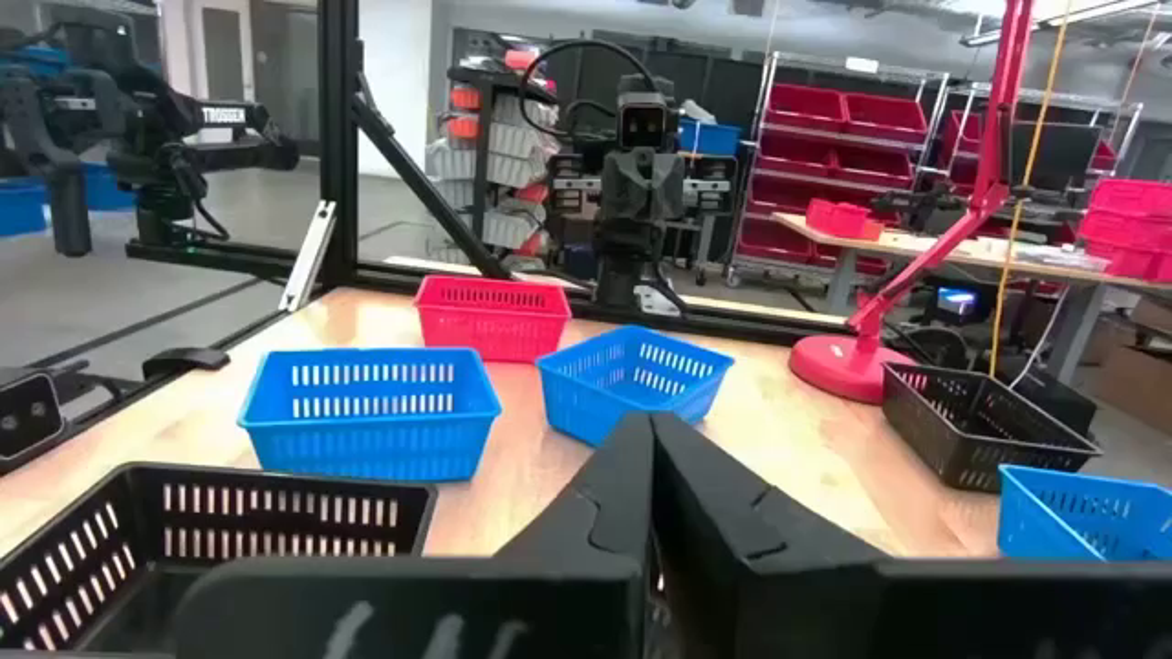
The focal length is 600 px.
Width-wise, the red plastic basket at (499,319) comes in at one hundred thirty-five millimetres.
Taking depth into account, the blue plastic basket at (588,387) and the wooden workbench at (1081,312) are three thousand two hundred thirty-three millimetres apart.
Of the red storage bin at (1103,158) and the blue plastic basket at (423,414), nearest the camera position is the blue plastic basket.
